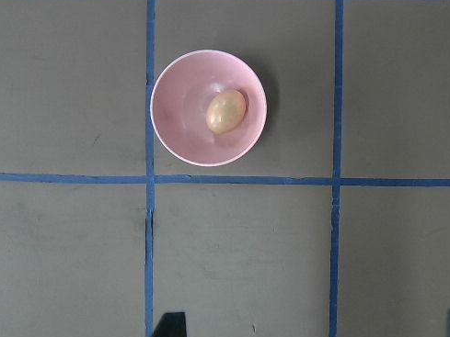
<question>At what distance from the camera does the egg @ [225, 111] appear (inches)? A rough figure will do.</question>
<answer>20in.</answer>
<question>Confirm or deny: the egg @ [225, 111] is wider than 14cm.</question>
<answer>No.</answer>
